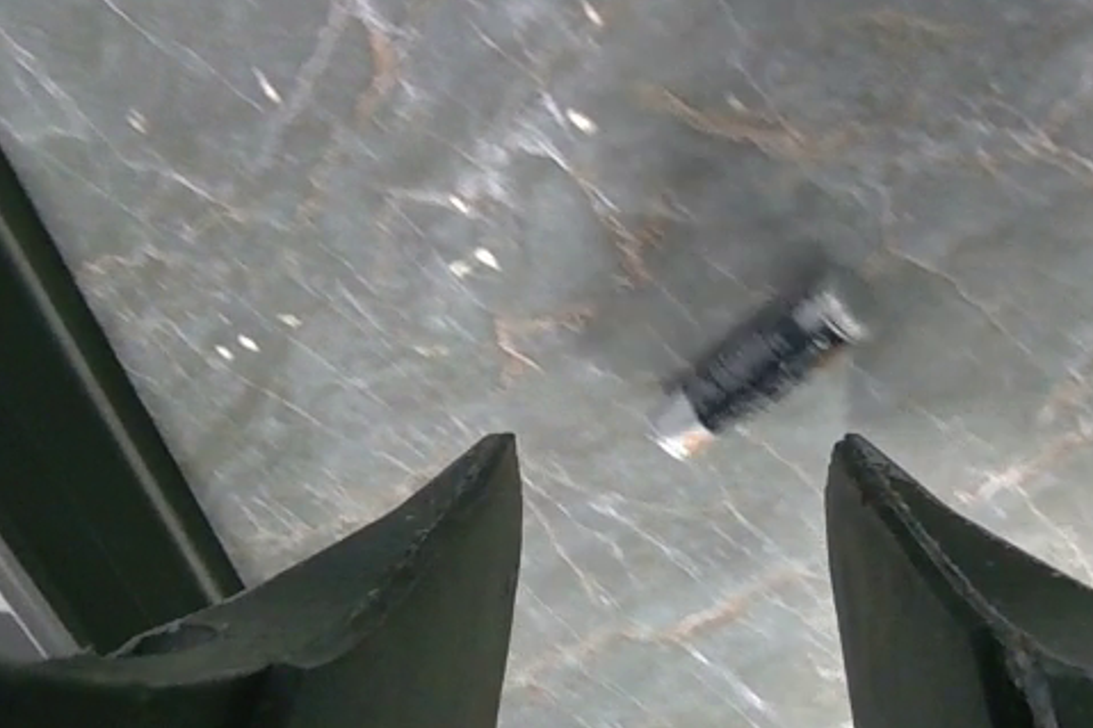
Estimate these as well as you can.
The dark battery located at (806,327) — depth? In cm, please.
15.1cm from the camera.
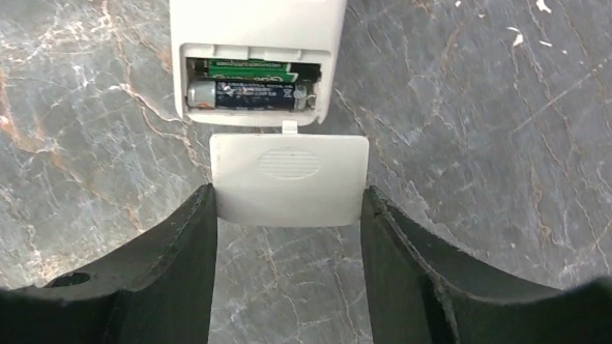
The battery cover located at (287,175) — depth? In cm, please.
14.3cm from the camera.
